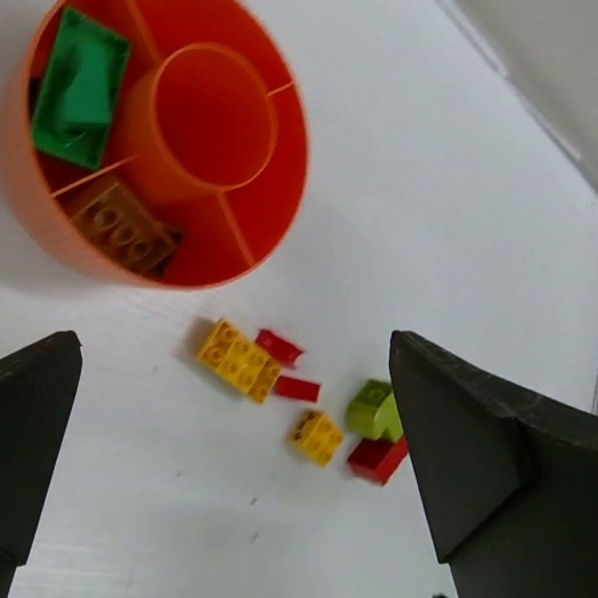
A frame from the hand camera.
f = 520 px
**Question:** If you stuck a marker halfway between the green brick at [80, 88] and the yellow brick at [314, 437], which side of the marker would the green brick at [80, 88] be on, left or right?
**Answer:** Left

**Question:** Scrolling through this picture from its upper end, which of the green brick at [80, 88] or the yellow brick at [314, 437] do you come across first?
**Answer:** The green brick

**Question:** If the image were flipped vertically, which would be further left, the green brick at [80, 88] or the yellow brick at [314, 437]?
**Answer:** The green brick

**Question:** Switching sharp focus from the yellow brick at [314, 437] to the green brick at [80, 88], should the focus distance move nearer or farther?
**Answer:** Nearer

**Question:** In top-left-origin pixel coordinates, would checking whether the y of the green brick at [80, 88] exceeds the y of the yellow brick at [314, 437] return true?
**Answer:** No

